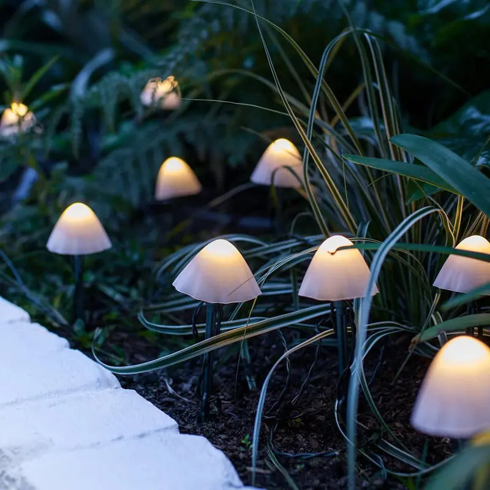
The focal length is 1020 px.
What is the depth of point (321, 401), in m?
0.692
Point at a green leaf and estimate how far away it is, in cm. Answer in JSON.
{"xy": [222, 339], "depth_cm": 64.9}
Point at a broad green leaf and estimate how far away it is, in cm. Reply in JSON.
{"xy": [402, 169], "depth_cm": 63.6}
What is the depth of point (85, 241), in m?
0.761
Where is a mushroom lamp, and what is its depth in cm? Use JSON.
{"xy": [215, 291], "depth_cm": 61.6}
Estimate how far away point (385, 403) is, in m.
0.687
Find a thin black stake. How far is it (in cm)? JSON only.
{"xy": [208, 359], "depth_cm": 66.0}
